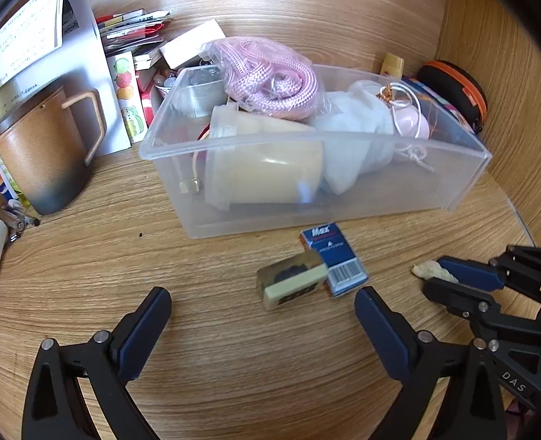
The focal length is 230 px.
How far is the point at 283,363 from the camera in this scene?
0.323ft

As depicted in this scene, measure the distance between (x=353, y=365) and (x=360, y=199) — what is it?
0.104 meters

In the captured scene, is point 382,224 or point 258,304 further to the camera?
point 382,224

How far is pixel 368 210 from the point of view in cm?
15.5

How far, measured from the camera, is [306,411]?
82 millimetres

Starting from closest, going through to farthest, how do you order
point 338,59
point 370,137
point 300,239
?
point 370,137 → point 300,239 → point 338,59

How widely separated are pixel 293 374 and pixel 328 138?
11.6 centimetres

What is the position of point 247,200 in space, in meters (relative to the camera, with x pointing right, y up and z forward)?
(-0.012, 0.011, 0.122)

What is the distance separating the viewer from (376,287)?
12.8cm

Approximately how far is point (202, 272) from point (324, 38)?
0.370m

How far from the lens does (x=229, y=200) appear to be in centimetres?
11.9

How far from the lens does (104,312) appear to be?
0.338ft

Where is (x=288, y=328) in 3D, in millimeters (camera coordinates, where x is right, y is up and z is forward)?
(10, -58, 111)

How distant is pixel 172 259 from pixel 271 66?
0.483ft

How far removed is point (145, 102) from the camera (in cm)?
18.8

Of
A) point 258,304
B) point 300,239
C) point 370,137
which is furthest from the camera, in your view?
point 300,239

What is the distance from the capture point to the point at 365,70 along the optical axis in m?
0.315

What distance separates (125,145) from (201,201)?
0.172 metres

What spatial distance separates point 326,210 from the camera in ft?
0.473

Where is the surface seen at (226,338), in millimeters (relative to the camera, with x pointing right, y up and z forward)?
(-23, -62, 105)

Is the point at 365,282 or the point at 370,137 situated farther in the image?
the point at 365,282

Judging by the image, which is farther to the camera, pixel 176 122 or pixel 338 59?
pixel 338 59

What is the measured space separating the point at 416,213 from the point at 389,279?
8.1 centimetres
